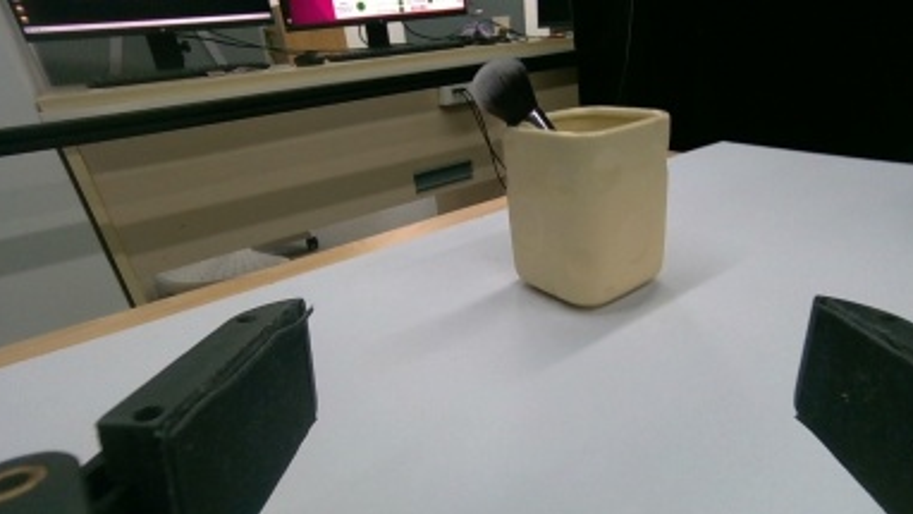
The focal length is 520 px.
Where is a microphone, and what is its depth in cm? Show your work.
Position in the image: (503, 92)
Opposite edges: (489, 110), (532, 89)
Size in pixels = √((532 − 489)² + (110 − 89)²) = 48 px
Actual size ≈ 2.9 cm
Distance = focal length × actual size / size in pixels = 520 × 2.9 / 48 = 31.4 cm
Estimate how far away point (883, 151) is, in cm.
103.6
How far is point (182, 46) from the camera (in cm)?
165.9
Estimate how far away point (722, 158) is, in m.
0.62
